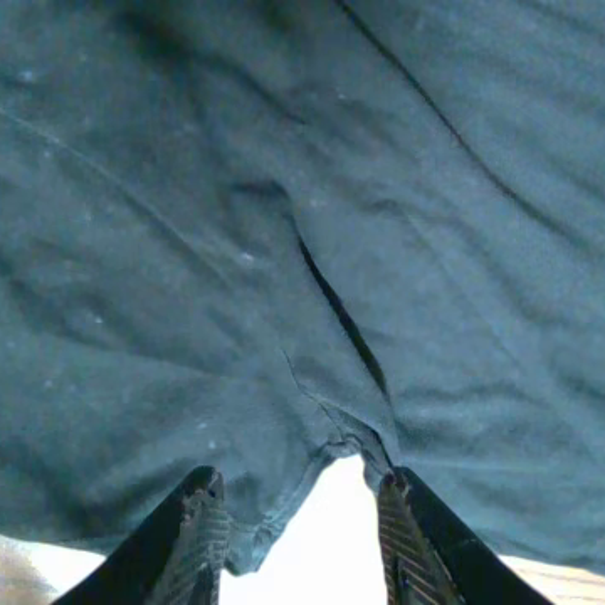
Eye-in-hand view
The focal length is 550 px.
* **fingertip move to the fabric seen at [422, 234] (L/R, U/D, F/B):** 47mm to the right / 2mm up / 134mm forward.
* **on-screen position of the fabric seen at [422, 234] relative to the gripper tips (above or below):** Above.
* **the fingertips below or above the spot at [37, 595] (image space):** Above.
